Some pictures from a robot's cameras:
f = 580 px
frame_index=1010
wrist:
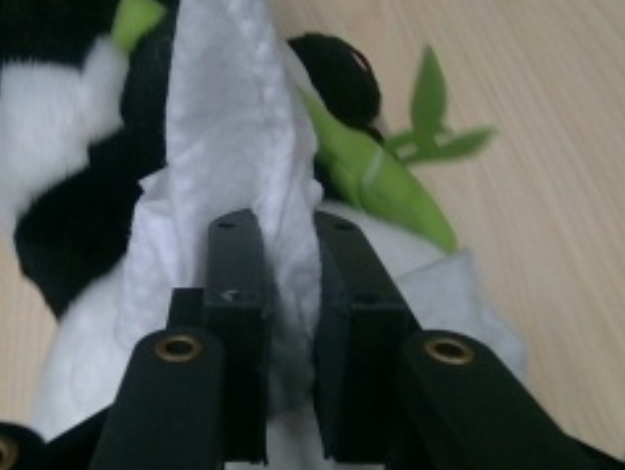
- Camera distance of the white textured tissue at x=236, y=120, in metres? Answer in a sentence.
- The distance between the lens and the white textured tissue at x=236, y=120 is 0.084m.
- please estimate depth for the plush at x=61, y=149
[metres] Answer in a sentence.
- Measured from the camera, the plush at x=61, y=149 is 0.136m away.
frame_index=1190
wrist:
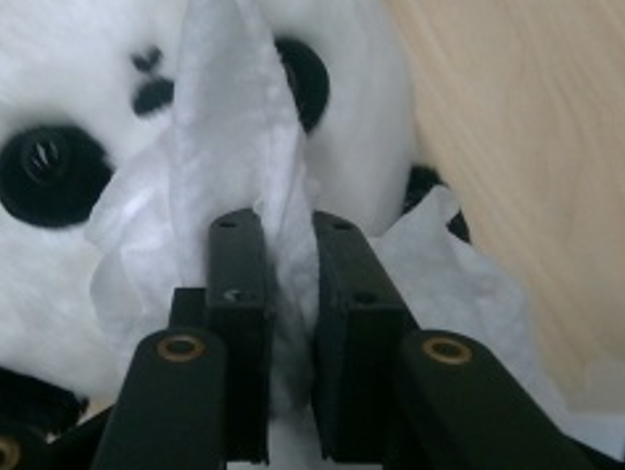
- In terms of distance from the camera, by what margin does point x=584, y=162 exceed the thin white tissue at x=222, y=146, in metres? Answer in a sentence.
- Along the viewing axis, point x=584, y=162 lies beyond the thin white tissue at x=222, y=146 by 0.127m.
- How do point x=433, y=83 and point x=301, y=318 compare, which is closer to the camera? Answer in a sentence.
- Checking point x=433, y=83 against point x=301, y=318, the one with less depth is point x=301, y=318.
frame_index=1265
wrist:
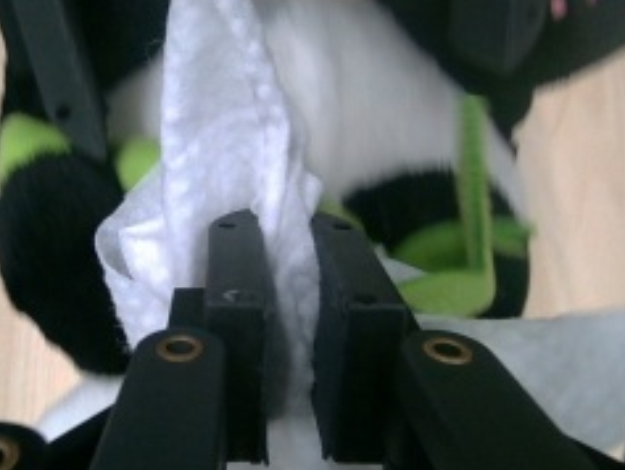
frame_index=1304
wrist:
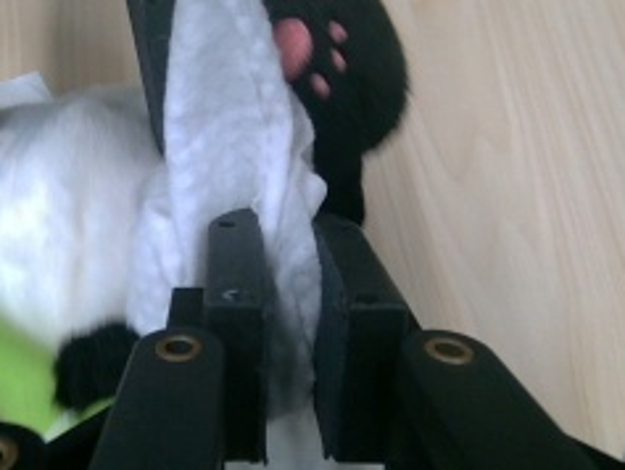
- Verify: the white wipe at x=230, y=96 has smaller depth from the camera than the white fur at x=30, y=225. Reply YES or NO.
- YES.
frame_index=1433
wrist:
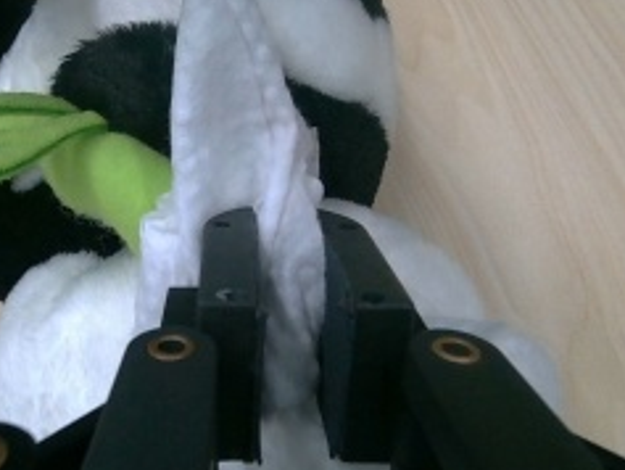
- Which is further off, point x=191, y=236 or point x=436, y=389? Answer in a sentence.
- Seen from the camera, of point x=191, y=236 and point x=436, y=389 the further one is point x=191, y=236.
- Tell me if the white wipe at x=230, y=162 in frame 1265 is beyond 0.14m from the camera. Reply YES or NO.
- NO.
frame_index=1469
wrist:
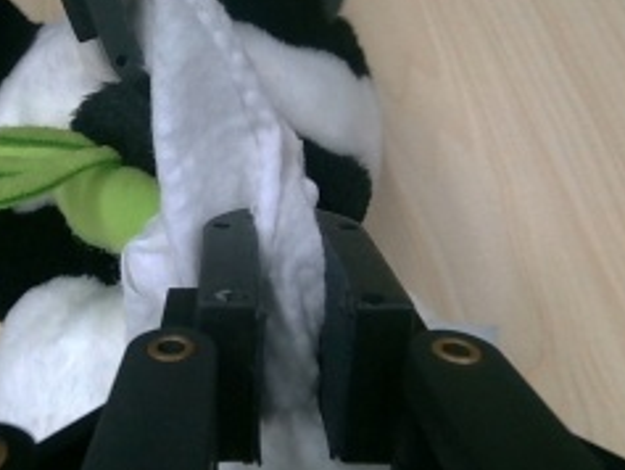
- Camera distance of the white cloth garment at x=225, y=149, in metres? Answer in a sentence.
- The z-distance from the camera to the white cloth garment at x=225, y=149 is 0.088m.
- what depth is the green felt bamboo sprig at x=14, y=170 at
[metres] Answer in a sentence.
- The camera depth at the green felt bamboo sprig at x=14, y=170 is 0.137m.
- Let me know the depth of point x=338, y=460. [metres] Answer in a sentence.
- From the lens, point x=338, y=460 is about 0.086m away.
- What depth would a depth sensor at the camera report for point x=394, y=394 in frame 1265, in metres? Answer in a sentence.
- The distance between the camera and point x=394, y=394 in frame 1265 comes out to 0.072m.
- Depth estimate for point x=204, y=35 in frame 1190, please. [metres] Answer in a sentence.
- Looking through the camera, point x=204, y=35 in frame 1190 is about 0.080m away.
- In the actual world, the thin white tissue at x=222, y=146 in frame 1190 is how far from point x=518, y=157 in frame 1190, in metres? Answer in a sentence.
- The 3D distance between the thin white tissue at x=222, y=146 in frame 1190 and point x=518, y=157 in frame 1190 comes to 0.153m.
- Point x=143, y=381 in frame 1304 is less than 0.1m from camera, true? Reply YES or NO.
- YES.
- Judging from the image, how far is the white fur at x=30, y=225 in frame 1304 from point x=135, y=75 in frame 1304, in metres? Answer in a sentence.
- The 3D distance between the white fur at x=30, y=225 in frame 1304 and point x=135, y=75 in frame 1304 comes to 0.145m.
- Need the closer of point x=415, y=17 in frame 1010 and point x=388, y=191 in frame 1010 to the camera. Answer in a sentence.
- Of point x=388, y=191 in frame 1010 and point x=415, y=17 in frame 1010, the one nearer the lens is point x=388, y=191 in frame 1010.
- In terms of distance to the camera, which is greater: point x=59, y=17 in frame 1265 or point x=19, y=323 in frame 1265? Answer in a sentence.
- Of point x=59, y=17 in frame 1265 and point x=19, y=323 in frame 1265, the one farther from the camera is point x=19, y=323 in frame 1265.
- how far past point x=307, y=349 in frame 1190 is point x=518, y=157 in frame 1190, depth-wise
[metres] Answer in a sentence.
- Depth-wise, point x=518, y=157 in frame 1190 exceeds point x=307, y=349 in frame 1190 by 0.128m.
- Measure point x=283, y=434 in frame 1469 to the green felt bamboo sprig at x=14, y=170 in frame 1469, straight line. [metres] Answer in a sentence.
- Point x=283, y=434 in frame 1469 and the green felt bamboo sprig at x=14, y=170 in frame 1469 are 0.099m apart.
